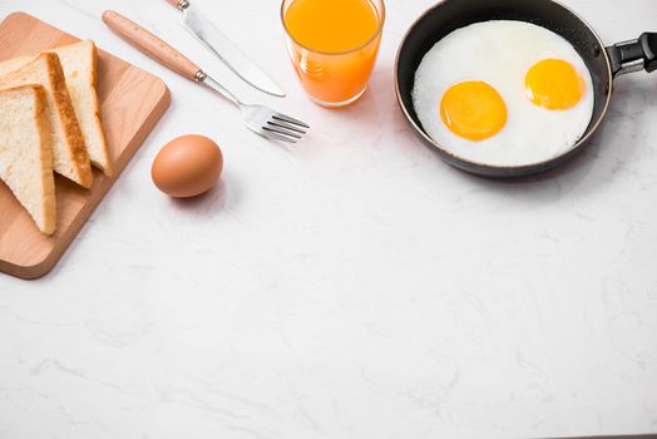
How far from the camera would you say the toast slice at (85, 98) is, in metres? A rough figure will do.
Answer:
0.90
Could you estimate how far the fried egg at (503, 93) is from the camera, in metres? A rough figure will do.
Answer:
0.89
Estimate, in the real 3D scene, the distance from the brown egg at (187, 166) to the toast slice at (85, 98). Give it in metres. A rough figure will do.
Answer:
0.12
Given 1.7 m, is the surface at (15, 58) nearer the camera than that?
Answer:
Yes.
